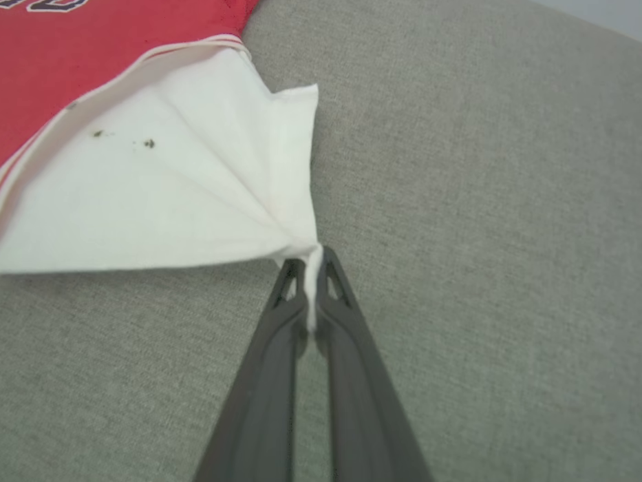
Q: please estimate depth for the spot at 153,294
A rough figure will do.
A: 5 inches
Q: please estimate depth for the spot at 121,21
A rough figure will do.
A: 7 inches
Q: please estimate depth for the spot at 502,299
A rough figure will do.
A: 6 inches
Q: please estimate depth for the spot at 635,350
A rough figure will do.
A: 6 inches
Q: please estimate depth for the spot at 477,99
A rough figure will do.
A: 8 inches
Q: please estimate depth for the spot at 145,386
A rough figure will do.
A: 5 inches
